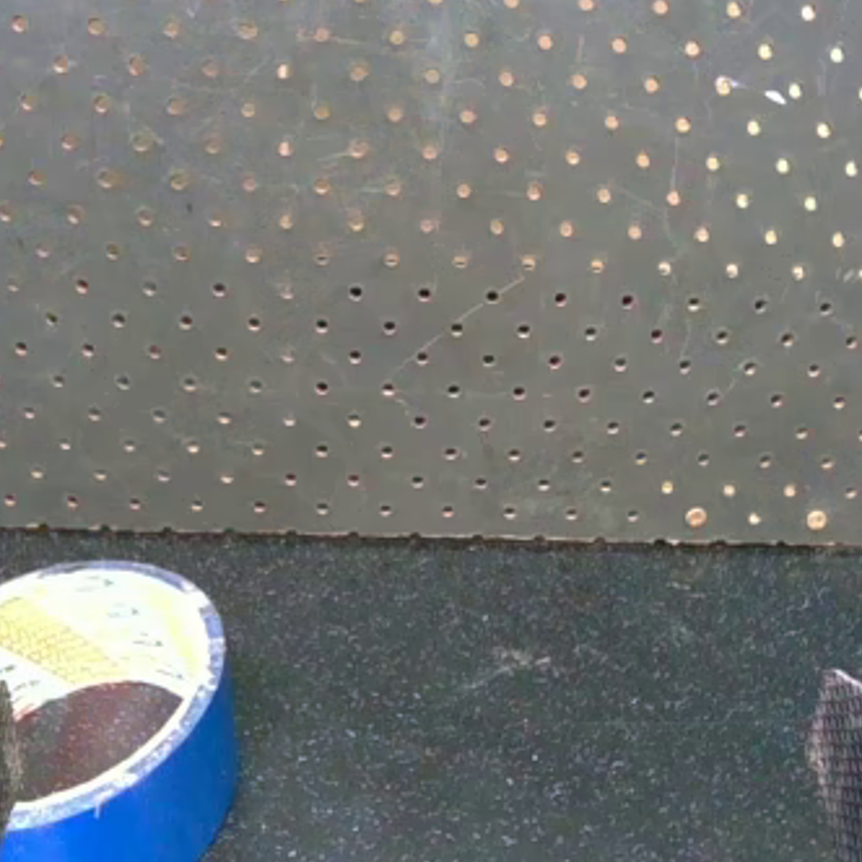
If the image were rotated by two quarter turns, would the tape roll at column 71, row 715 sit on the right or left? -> right
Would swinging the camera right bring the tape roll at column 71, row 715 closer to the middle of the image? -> no
